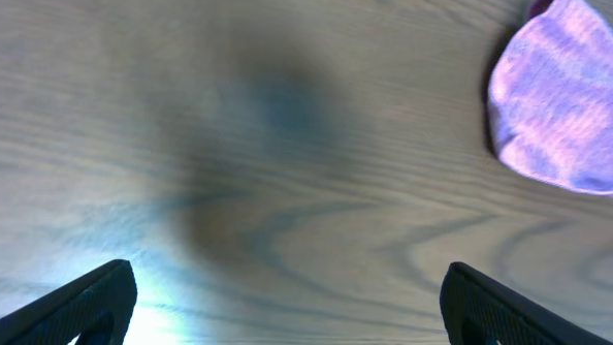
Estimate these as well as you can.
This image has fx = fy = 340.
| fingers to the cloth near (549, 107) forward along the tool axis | 9 inches |
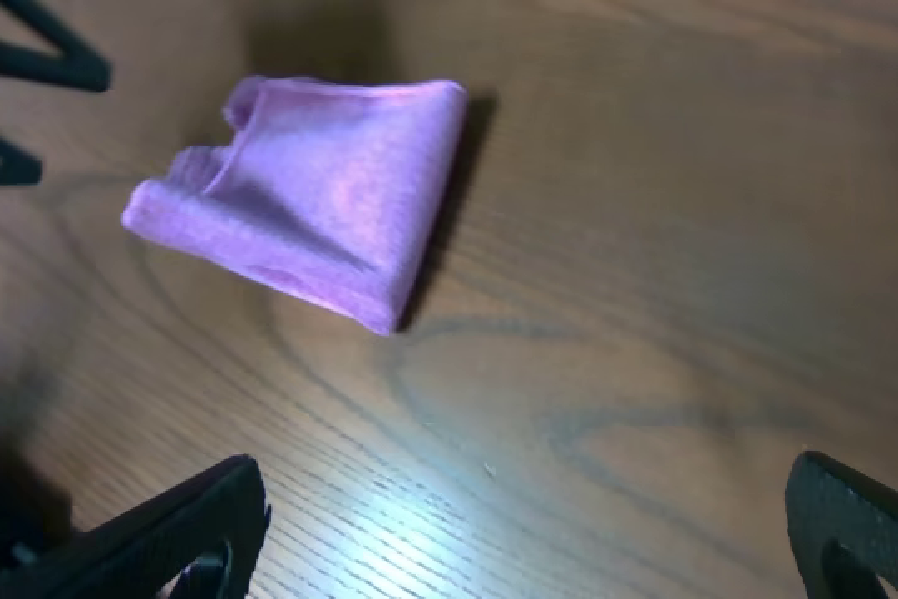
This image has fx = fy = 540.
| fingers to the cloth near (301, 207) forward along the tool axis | 8 inches |
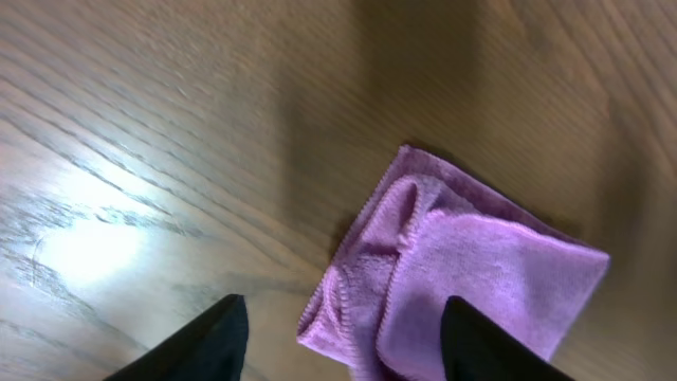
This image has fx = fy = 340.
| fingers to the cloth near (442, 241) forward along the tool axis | 3 inches |
